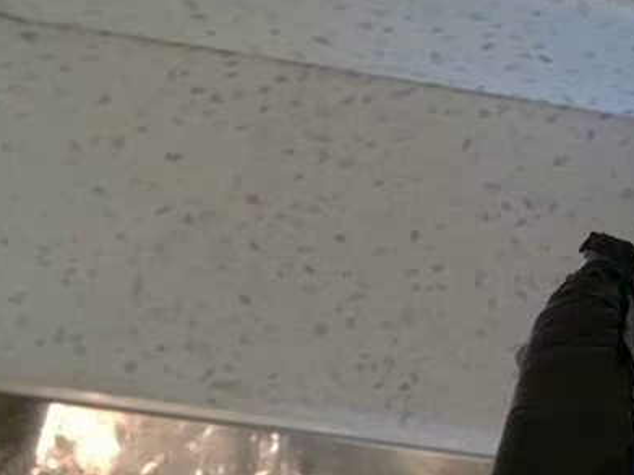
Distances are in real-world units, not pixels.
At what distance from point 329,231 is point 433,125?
0.036m

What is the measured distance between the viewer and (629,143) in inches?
9.95

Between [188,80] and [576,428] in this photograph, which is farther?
[188,80]

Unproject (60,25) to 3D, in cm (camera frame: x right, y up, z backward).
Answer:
(-5.7, 4.8, -27.1)

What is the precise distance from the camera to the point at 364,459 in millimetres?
255

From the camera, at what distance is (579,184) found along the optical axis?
252 millimetres

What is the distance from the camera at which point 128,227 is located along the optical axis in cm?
25.6

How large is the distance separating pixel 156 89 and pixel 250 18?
0.094ft

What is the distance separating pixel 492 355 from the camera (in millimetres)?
242

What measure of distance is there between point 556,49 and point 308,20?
2.24 inches

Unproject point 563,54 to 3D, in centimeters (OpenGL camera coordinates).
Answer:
(5.7, 4.2, -24.4)

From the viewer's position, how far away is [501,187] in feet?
0.831

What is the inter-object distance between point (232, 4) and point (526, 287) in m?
0.092

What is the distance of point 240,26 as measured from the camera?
0.259 m

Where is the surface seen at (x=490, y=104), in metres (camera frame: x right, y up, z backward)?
(0.043, 0.032, -0.259)

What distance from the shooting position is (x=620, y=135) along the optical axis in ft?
0.833

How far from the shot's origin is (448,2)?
0.240 m

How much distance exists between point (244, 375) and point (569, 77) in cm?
10.3
